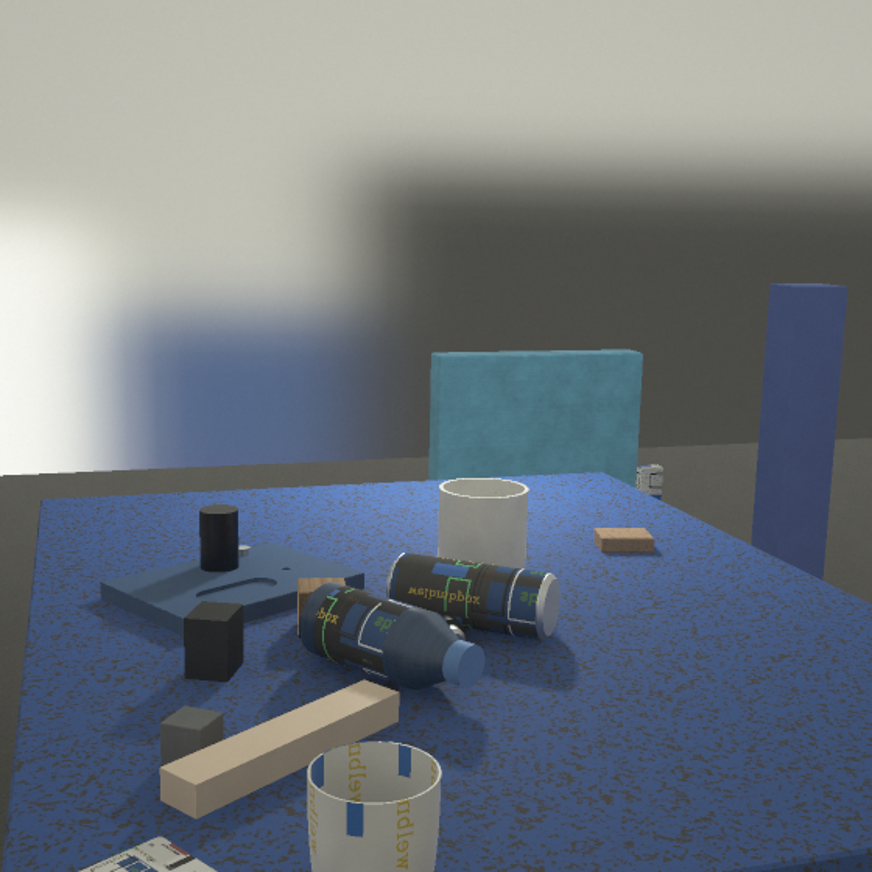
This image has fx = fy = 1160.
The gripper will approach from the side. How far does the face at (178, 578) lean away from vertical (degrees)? 90
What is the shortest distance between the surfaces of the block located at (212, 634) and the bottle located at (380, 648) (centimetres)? 4.1
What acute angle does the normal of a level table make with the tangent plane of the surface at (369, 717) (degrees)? 1
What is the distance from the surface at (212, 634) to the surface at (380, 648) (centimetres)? 12.0
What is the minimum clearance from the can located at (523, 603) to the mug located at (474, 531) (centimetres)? 4.5
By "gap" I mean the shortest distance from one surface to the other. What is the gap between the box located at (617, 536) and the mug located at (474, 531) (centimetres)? 10.5
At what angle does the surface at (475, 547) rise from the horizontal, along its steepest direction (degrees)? 90
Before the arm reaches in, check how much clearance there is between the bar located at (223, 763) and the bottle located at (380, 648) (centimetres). 2.5
